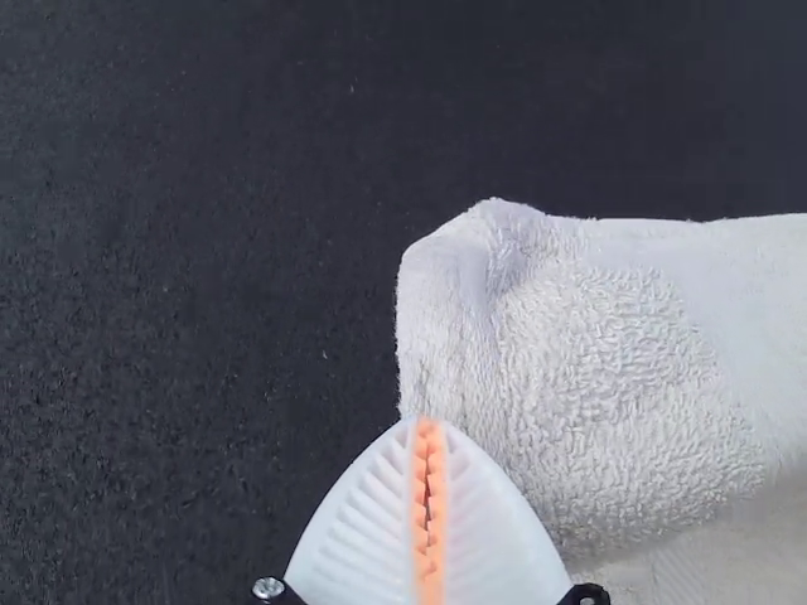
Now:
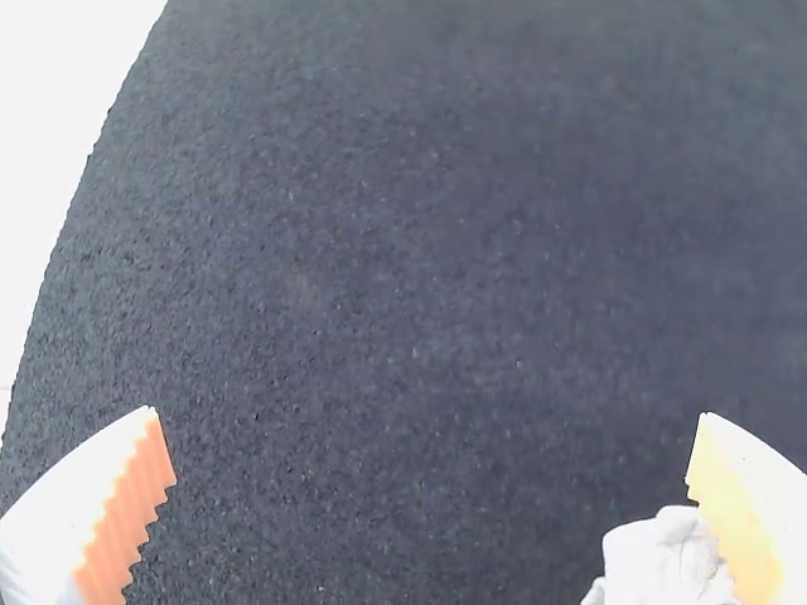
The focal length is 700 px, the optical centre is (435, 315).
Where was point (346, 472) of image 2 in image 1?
[141, 449]
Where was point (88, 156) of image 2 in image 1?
out of view
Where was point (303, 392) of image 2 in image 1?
[76, 357]
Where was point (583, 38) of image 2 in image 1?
out of view
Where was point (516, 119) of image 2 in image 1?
out of view
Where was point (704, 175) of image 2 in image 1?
out of view
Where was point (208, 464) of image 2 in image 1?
[8, 472]
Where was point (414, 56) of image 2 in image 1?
out of view
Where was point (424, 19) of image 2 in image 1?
out of view
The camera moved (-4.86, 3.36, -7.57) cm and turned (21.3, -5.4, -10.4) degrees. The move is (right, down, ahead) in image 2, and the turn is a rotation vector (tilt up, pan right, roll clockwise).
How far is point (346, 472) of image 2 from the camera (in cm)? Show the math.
Match in image 1: (141, 449)
Lens distortion: too large to triangulate
Estimated depth ≈ 24.1 cm
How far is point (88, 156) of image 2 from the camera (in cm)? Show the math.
Match in image 1: out of view, so can't triangulate
Estimated depth ≈ 31.1 cm
